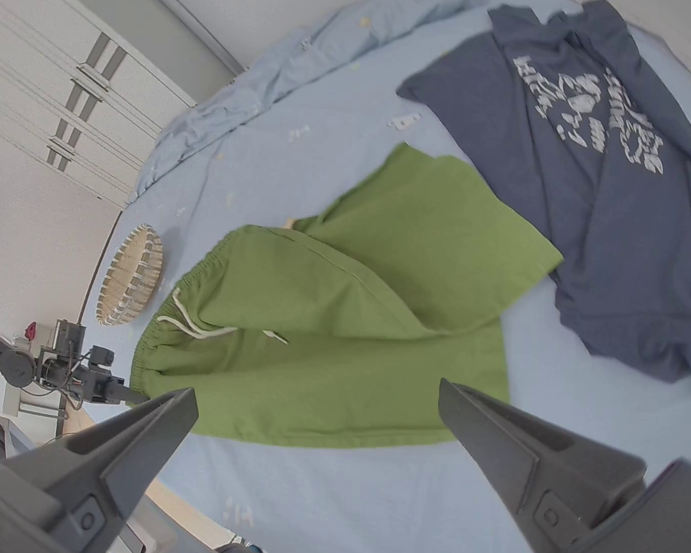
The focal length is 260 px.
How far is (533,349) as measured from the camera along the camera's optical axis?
7.56 inches

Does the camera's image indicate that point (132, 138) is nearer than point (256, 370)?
No

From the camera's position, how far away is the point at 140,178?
0.968m

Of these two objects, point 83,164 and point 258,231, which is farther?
point 83,164

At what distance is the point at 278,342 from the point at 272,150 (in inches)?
15.92

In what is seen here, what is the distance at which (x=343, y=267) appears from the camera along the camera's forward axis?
25.6 centimetres

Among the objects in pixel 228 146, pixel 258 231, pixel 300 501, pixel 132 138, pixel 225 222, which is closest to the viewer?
pixel 300 501

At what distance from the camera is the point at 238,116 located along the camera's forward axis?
25.79 inches

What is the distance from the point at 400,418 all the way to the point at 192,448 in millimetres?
304

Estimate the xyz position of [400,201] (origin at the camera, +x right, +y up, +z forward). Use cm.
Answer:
(6.1, 8.0, 27.9)

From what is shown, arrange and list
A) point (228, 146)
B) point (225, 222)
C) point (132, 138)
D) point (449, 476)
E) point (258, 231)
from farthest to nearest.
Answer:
point (132, 138) → point (228, 146) → point (225, 222) → point (258, 231) → point (449, 476)

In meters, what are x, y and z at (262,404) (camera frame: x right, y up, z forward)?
(-0.083, -0.135, 0.249)

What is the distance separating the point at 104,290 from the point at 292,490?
712 mm

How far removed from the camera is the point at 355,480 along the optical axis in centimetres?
20.9

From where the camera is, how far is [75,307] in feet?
7.235

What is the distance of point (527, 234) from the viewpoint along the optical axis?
0.209 meters

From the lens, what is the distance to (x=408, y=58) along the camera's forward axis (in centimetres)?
42.1

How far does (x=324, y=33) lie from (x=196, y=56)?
3.748 ft

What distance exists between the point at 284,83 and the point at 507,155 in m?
0.602

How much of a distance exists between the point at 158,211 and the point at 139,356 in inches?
23.75

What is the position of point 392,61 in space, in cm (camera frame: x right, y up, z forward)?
(11.0, 43.7, 44.1)

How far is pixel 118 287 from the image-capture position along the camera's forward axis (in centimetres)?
57.9

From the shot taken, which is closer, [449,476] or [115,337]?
[449,476]
